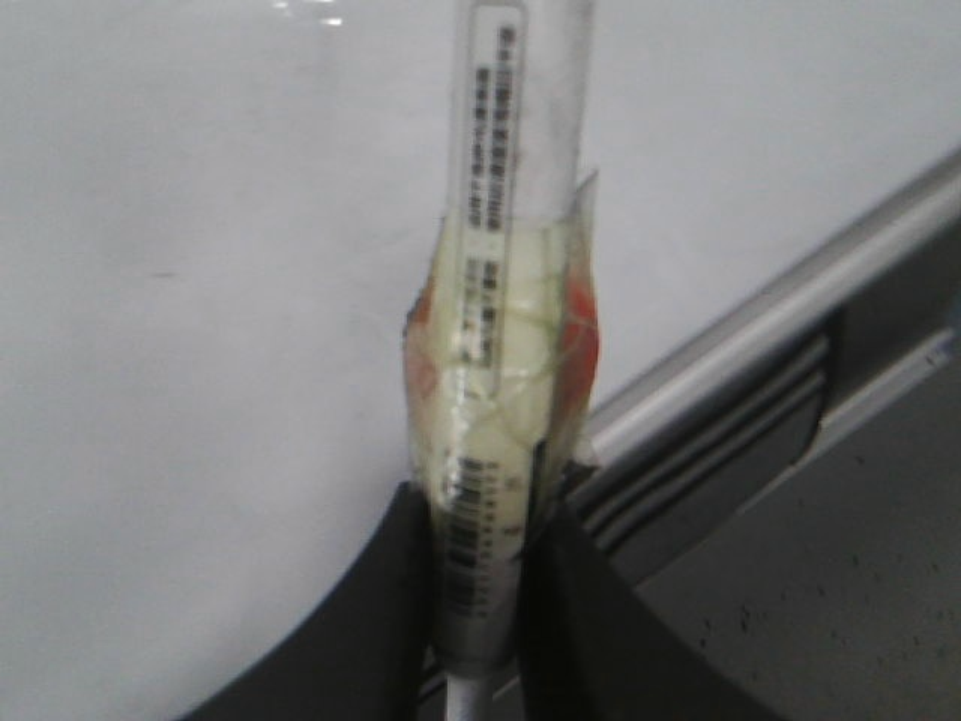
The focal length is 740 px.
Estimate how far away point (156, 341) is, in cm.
17.3
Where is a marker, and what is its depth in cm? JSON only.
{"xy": [503, 287], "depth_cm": 8.4}
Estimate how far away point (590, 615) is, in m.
0.079
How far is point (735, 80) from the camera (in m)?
0.188
